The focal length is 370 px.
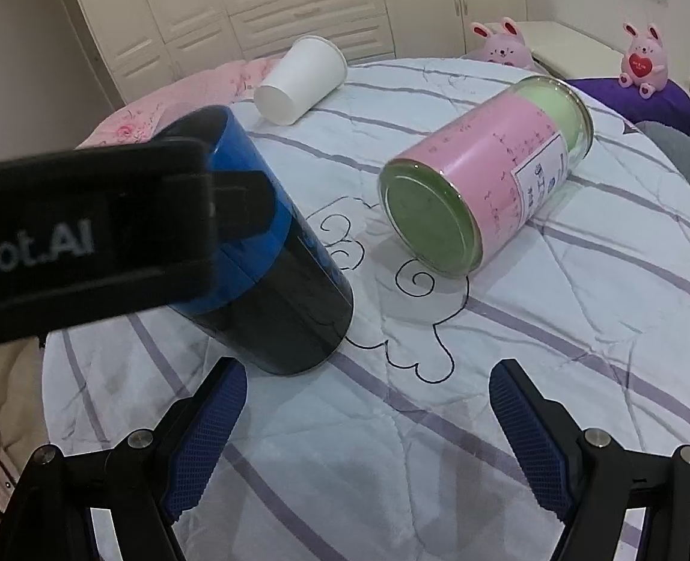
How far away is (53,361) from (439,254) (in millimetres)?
281

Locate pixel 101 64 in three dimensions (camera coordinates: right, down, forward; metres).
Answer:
(-2.249, -1.920, 2.401)

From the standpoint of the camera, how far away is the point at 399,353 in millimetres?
163

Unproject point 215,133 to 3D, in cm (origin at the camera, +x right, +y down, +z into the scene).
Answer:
(-3.9, -4.3, 9.9)

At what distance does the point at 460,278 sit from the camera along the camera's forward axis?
180mm

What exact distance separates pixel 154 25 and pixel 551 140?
211.6 centimetres

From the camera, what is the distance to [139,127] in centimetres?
101.2

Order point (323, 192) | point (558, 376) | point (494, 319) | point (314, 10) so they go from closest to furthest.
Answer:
point (558, 376) → point (494, 319) → point (323, 192) → point (314, 10)

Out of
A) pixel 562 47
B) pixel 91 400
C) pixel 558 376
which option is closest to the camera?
pixel 558 376

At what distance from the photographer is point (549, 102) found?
6.67 inches

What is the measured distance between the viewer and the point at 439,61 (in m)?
0.381

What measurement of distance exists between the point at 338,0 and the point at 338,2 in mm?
10

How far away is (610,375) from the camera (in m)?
0.125

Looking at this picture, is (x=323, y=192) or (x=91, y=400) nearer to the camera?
(x=91, y=400)

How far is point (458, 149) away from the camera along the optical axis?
0.488 feet

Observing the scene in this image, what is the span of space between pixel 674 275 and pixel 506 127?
0.123 meters

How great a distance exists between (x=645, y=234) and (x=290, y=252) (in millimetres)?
196

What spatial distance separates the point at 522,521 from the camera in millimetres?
101

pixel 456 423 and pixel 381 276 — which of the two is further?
pixel 381 276

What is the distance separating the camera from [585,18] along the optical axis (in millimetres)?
1011

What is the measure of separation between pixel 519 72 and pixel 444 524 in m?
0.414

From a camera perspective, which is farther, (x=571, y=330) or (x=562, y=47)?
(x=562, y=47)

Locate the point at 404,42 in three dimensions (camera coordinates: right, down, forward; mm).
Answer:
(297, -1234, 1630)
